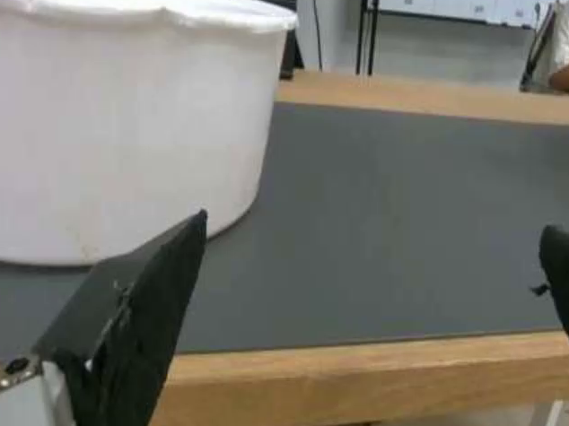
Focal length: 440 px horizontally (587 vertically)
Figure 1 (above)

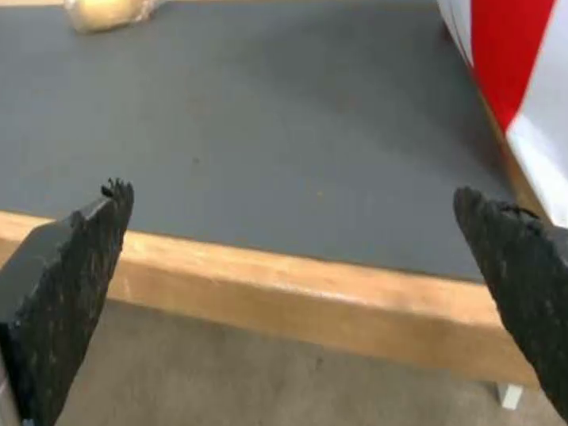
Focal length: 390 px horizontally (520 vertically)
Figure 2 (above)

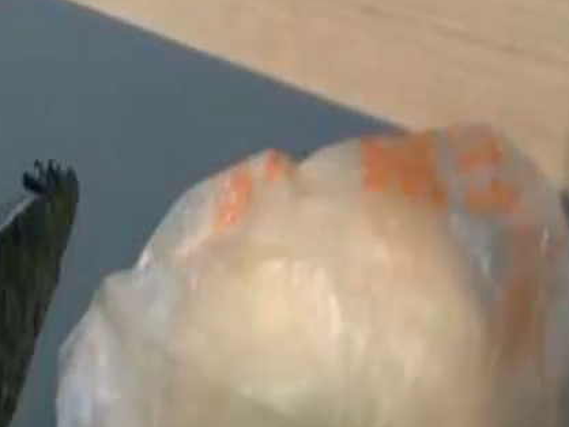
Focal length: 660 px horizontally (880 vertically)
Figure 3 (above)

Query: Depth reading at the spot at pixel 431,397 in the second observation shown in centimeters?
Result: 104 cm
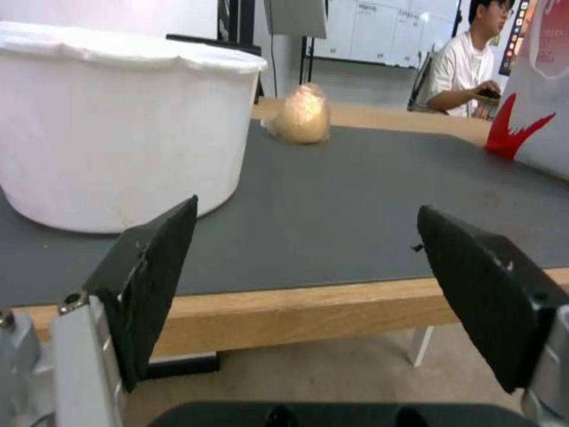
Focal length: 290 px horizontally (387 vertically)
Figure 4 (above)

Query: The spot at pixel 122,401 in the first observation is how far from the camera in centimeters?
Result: 9 cm
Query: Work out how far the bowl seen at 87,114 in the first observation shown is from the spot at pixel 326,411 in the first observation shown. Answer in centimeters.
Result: 15 cm
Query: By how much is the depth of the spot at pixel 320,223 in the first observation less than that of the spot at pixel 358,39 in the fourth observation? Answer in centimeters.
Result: 247 cm
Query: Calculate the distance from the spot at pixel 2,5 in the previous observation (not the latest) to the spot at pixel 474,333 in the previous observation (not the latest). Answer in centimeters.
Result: 26 cm
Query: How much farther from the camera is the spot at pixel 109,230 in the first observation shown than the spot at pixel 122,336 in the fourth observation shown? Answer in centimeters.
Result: 16 cm
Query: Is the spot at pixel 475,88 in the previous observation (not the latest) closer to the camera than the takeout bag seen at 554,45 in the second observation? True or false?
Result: false
